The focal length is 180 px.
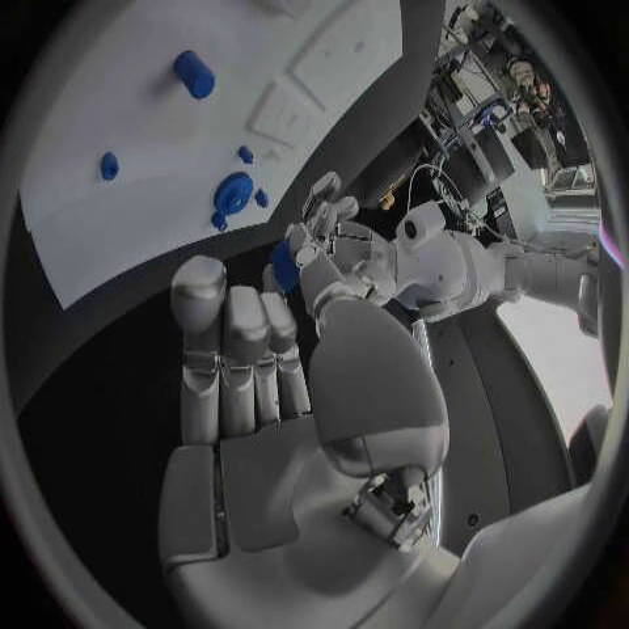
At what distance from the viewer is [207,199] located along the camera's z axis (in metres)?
0.189

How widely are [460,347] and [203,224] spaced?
264.9 centimetres

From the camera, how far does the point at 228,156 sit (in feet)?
0.524

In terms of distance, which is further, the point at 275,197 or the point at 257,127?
the point at 275,197

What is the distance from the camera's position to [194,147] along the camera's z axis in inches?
4.59

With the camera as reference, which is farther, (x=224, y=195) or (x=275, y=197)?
(x=275, y=197)

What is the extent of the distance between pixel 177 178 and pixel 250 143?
92 mm

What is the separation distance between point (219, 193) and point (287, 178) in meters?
0.151

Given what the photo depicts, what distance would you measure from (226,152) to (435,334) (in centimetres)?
291.7

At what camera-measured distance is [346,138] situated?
0.994 feet

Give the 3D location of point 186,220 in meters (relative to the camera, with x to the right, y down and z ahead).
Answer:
(-0.161, -0.097, 0.184)

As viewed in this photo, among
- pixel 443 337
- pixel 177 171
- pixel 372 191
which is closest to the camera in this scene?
pixel 177 171

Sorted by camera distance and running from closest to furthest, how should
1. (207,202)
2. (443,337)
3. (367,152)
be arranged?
(207,202) → (367,152) → (443,337)

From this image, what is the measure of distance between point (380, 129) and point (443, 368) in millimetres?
2361

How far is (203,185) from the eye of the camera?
165mm

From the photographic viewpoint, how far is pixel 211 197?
0.625 feet

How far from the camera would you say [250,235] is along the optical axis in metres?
0.381

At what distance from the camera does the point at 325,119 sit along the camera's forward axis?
0.696 feet

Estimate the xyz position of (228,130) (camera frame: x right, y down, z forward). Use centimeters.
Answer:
(-8.3, -15.0, 13.0)

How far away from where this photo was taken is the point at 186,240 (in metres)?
0.212

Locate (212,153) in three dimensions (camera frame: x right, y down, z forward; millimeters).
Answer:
(-103, -136, 140)

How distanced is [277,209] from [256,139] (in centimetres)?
20.9

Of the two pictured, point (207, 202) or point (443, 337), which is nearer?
point (207, 202)
